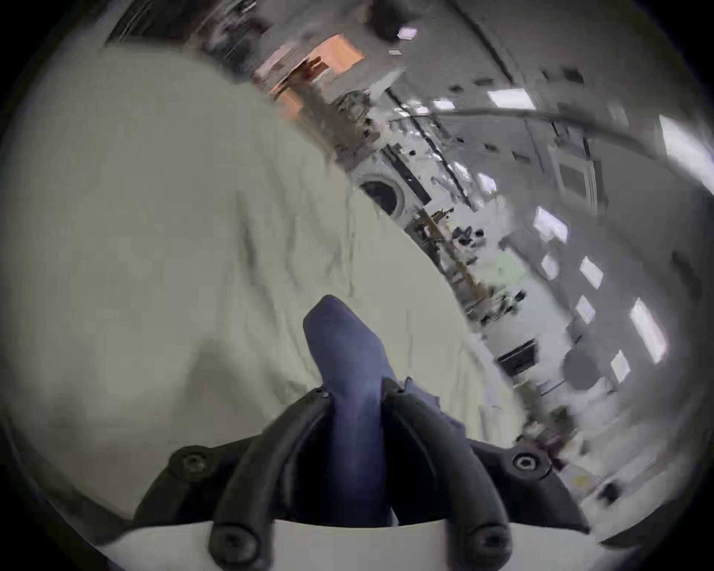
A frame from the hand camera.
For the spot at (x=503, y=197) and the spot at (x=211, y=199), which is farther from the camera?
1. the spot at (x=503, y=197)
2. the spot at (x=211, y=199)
1.
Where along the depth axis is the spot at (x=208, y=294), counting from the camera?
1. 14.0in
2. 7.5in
2.
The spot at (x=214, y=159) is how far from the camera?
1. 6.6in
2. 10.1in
2.
